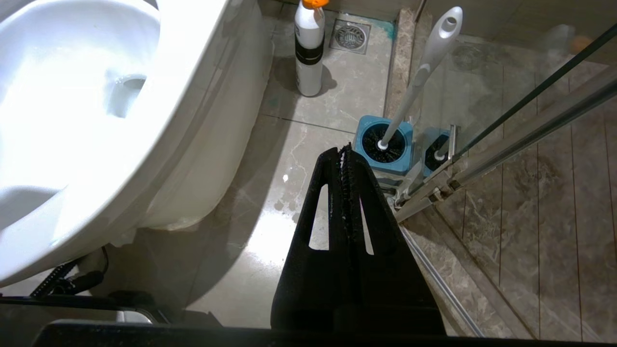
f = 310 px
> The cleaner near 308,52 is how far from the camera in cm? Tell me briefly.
61.7 cm from the camera.
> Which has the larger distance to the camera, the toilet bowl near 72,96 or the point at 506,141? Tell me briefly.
The toilet bowl near 72,96 is the farther one.
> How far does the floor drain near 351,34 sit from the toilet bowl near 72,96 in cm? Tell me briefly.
I'd say 64.4 cm.
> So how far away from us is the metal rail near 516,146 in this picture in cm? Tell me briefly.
Roughly 25.9 cm.
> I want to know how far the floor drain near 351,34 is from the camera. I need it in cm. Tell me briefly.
Roughly 83.0 cm from the viewpoint.
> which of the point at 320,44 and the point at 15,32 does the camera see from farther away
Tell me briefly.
The point at 320,44 sits farther back.
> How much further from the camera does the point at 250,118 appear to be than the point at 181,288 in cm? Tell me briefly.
My estimate is 10.2 cm.
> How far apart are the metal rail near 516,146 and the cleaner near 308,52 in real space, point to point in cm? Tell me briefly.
About 45.3 cm apart.
